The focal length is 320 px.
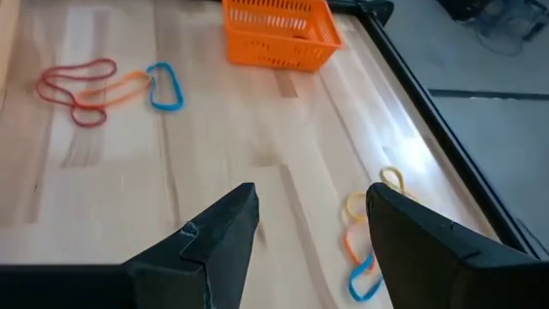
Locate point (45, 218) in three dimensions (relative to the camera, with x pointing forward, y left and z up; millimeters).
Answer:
(254, 178, -50)

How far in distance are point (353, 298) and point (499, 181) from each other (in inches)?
70.57

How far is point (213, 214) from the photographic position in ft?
0.26

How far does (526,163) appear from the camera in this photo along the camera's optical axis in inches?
71.04

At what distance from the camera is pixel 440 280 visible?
6.6 centimetres

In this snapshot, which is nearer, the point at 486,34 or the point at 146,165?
the point at 146,165

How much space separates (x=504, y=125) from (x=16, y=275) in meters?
2.46

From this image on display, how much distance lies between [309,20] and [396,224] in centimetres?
44.8

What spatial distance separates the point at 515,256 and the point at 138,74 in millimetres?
377

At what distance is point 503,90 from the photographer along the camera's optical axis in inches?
86.29

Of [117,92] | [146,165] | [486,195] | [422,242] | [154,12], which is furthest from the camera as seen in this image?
[154,12]

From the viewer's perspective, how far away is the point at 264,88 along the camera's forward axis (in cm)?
40.1

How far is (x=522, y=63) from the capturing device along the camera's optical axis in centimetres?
253.0

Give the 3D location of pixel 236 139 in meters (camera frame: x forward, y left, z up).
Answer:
(0.345, 0.041, 0.017)

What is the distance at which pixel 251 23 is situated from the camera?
0.46 metres

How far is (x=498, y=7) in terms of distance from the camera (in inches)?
104.58

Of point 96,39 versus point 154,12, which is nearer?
point 96,39

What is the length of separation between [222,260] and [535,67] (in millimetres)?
3407

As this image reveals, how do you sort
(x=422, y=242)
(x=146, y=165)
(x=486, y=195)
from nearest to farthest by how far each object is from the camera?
(x=422, y=242), (x=146, y=165), (x=486, y=195)

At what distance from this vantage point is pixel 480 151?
1.76m

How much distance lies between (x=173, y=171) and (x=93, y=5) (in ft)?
0.88

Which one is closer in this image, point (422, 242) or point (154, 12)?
point (422, 242)

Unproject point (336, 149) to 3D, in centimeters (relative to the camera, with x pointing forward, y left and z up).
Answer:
(37.3, -7.3, 0.7)
